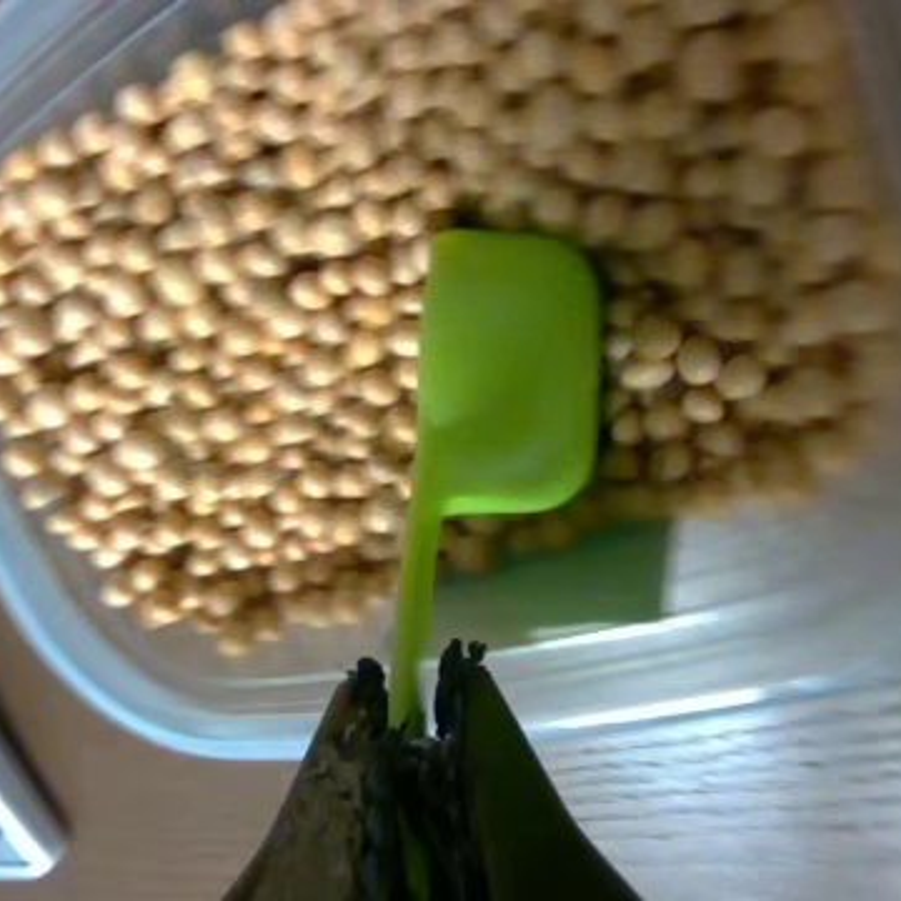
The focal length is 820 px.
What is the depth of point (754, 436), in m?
0.110
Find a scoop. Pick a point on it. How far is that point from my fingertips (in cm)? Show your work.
Where the fingertips would meet: pixel (388, 744), depth ≈ 9.5 cm
Scoop: pixel (506, 436), depth ≈ 11.0 cm
Forward = object depth − fingertip depth = 11.0 − 9.5 = 1.5 cm
Right of the fingertips ≈ 1.6 cm
Down from the fingertips ≈ -3.6 cm
Distance = √(forward² + right² + down²) = √(1.5² + 1.6² + (-3.6)²) = 4.2 cm
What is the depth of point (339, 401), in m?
0.128
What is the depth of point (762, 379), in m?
0.105
